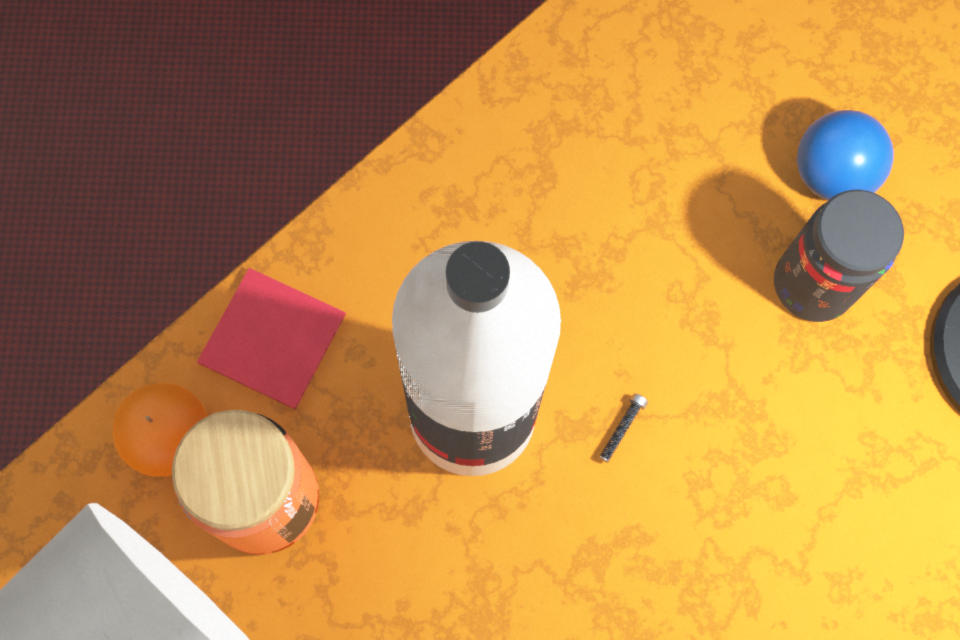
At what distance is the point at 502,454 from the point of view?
0.807 meters

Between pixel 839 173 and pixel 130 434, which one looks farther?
pixel 839 173

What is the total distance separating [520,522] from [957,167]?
42.2cm

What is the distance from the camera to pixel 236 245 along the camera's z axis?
1.890 metres

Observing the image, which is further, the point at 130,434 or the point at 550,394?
the point at 550,394

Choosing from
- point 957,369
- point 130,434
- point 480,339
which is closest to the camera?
point 480,339

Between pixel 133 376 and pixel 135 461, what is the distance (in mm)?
83

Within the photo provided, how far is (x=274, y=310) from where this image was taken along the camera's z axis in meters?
0.889

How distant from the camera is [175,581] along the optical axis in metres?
0.380

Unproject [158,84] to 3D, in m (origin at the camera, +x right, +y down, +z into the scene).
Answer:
(-0.505, -0.370, 1.963)

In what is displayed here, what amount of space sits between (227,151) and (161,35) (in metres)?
0.231

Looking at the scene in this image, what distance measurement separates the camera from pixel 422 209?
0.918 metres

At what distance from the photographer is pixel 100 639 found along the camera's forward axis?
33.0cm

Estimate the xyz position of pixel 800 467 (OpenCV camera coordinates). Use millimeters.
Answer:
(223, 102, 867)

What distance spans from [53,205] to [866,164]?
138.7 cm

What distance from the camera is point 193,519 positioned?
74.5 cm

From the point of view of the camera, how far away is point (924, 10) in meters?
0.970

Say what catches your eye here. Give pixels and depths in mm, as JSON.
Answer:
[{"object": "jar", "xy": [245, 482], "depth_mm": 733}]
